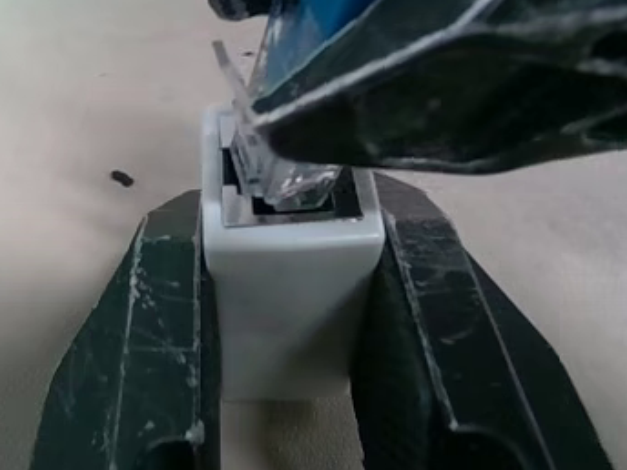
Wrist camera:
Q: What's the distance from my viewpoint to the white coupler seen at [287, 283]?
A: roughly 75 millimeters
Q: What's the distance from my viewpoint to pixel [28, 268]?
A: roughly 93 millimeters
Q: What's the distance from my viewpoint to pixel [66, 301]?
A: roughly 90 millimeters
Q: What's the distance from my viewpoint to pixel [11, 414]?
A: roughly 81 millimeters
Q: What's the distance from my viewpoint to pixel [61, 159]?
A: roughly 106 millimeters
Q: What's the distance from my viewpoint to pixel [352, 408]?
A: roughly 89 millimeters
